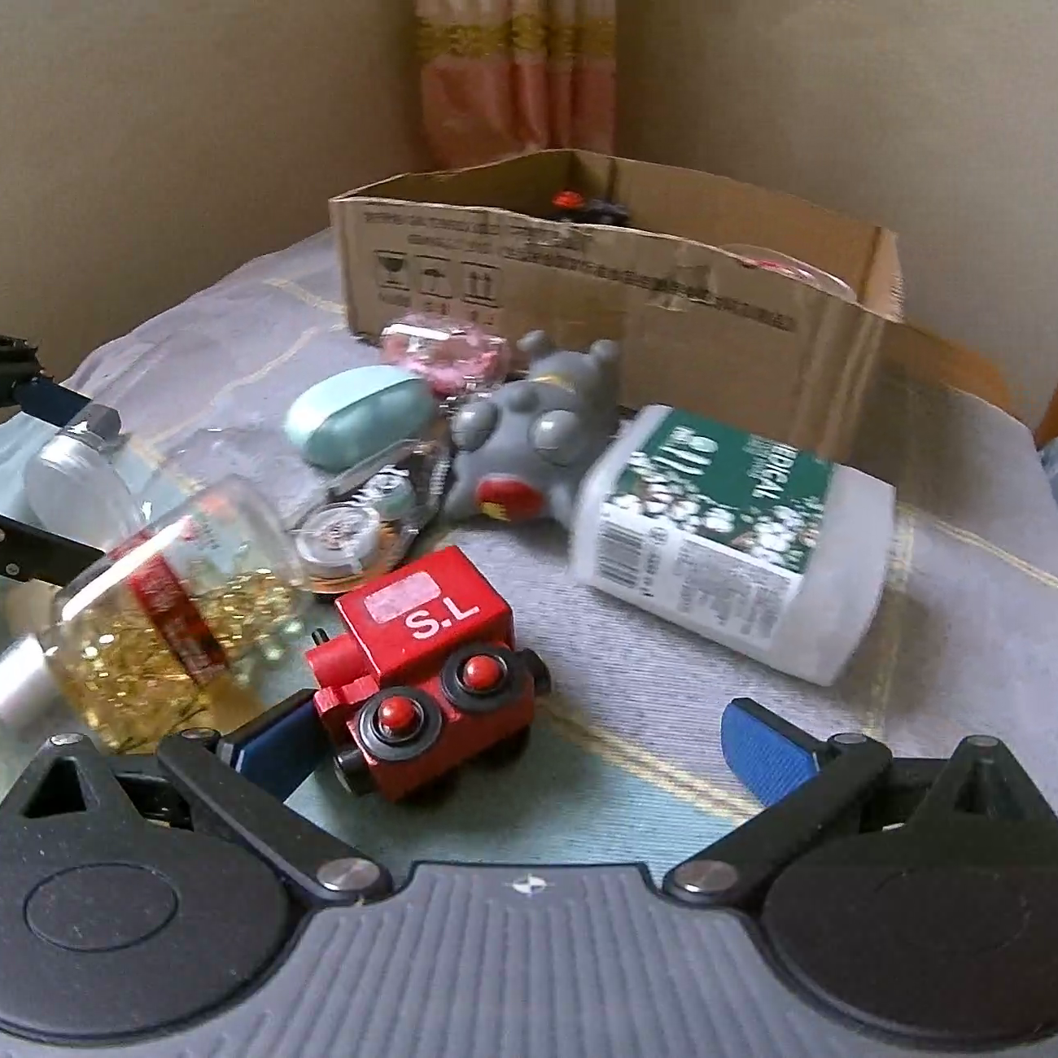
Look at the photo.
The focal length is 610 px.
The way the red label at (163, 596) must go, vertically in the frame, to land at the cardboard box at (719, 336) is up.
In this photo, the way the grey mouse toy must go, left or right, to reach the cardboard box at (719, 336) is right.
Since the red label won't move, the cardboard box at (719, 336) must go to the left in the image to meet it.
